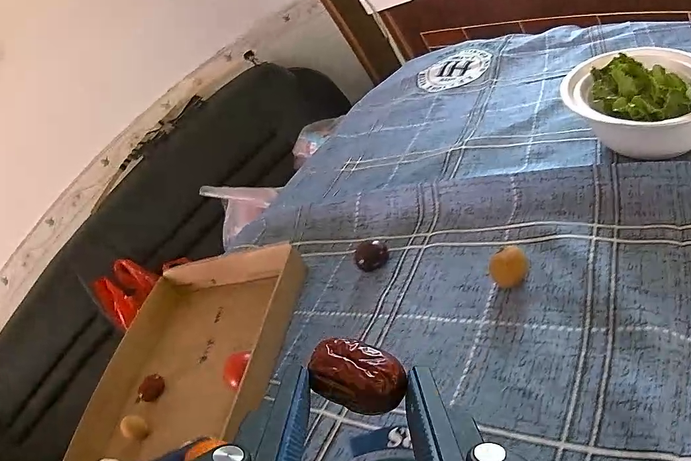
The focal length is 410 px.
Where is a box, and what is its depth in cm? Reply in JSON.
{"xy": [212, 308], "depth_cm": 42.2}
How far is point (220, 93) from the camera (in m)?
1.226
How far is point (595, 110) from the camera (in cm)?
27.9
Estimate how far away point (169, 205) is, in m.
1.140
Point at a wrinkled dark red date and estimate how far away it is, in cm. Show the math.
Pixel: (352, 374)
Edge pixels: (344, 406), (370, 346)
Span in pixels = √((370 - 344)² + (406 - 346)²) = 65 px
Physical span ≈ 2.0 cm
Depth = focal length · physical span / span in pixels = 410 · 2.0 / 65 = 12.6 cm
